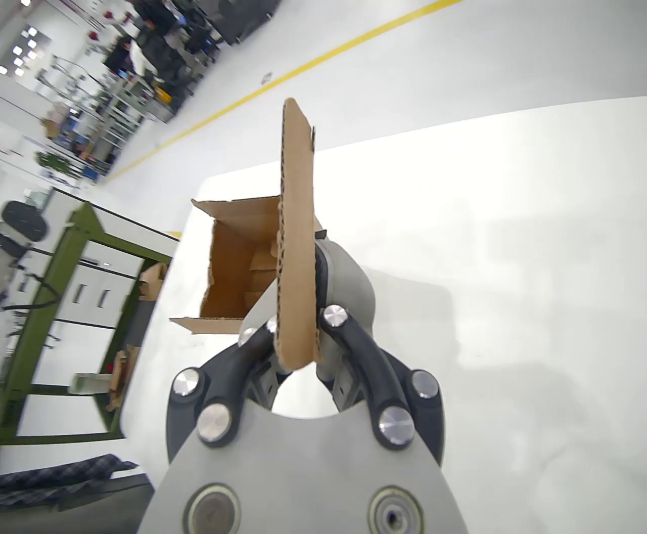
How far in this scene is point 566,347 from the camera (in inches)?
6.18

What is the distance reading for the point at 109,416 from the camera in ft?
2.503

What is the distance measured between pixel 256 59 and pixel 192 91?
3.509 ft

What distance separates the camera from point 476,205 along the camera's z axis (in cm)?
22.2

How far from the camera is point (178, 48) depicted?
7.259 feet

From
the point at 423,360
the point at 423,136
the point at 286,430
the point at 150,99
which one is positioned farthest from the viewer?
the point at 150,99

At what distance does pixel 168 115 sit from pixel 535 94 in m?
3.265

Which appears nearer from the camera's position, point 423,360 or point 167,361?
point 423,360

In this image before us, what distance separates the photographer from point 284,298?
81mm

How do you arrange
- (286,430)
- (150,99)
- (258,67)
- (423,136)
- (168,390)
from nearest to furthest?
(286,430)
(423,136)
(168,390)
(258,67)
(150,99)

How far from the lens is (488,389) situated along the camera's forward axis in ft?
0.579

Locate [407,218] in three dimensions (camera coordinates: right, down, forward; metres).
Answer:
(0.093, -0.039, 0.260)

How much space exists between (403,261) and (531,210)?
117mm

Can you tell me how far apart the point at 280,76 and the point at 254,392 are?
210.4 cm

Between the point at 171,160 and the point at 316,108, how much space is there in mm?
1678

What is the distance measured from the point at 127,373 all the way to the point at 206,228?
2.378 feet

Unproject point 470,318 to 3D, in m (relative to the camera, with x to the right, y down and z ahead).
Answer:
(0.127, 0.054, 0.198)

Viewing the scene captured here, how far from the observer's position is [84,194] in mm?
3427

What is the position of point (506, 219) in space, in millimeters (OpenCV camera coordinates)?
(163, -31, 204)

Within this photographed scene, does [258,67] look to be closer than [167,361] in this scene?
No

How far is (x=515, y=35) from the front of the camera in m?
0.898

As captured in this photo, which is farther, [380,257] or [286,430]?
[380,257]

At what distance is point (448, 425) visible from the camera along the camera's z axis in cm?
18.4
